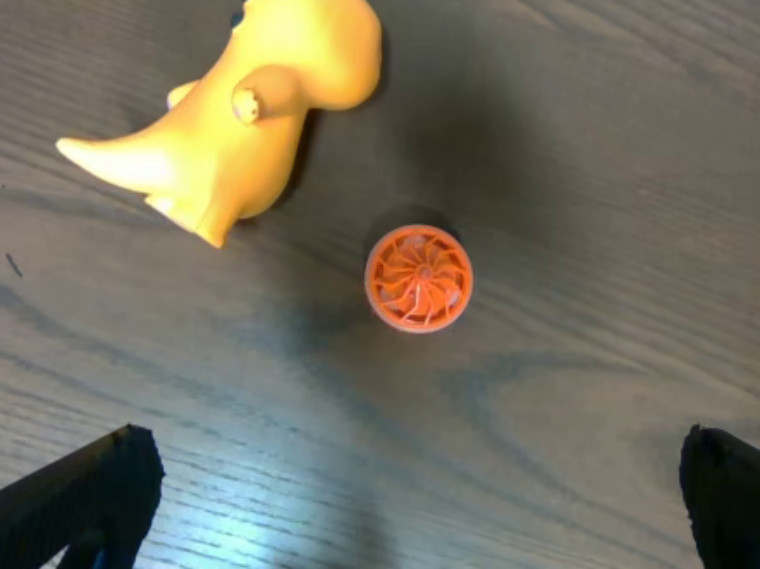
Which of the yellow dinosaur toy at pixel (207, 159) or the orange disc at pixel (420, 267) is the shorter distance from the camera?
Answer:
the yellow dinosaur toy
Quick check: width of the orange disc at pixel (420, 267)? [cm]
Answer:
About 5.1 cm.
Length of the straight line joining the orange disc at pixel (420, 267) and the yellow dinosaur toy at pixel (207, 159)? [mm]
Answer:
Straight line: 104 mm.
